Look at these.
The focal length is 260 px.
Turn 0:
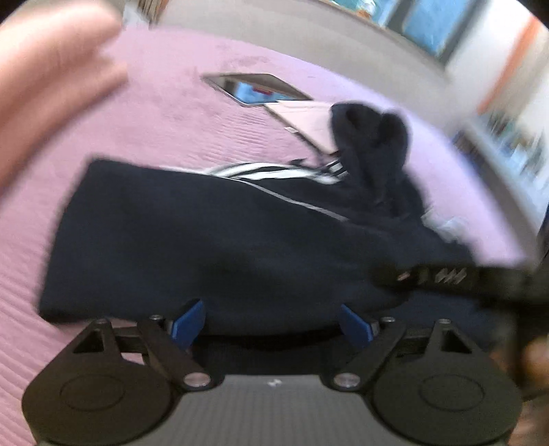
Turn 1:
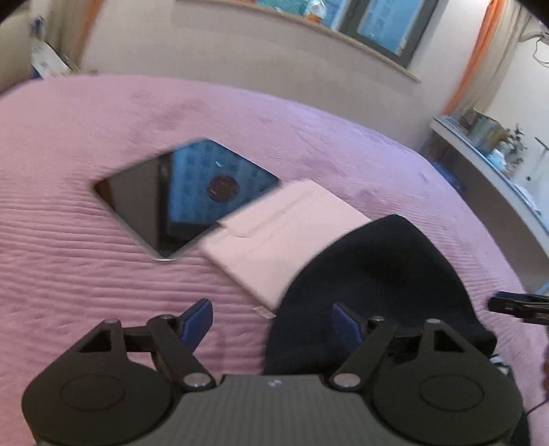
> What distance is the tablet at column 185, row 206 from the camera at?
Depth: 10.2 inches.
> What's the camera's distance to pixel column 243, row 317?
About 7.6 inches from the camera.
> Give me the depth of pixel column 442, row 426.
It's about 1.4 inches away.
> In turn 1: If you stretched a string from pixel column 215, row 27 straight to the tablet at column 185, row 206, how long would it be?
Looks like 52.9 inches.
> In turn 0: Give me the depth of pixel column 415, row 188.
14.1 inches.
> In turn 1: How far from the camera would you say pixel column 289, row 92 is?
Pixel column 289, row 92 sits about 52.8 inches away.
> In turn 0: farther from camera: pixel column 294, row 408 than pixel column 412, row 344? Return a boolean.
False
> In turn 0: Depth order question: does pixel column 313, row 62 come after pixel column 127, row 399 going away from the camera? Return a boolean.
True
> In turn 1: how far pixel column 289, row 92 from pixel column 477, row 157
Roughly 50.3 inches.
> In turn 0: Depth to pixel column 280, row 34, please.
Maybe 49.7 inches.
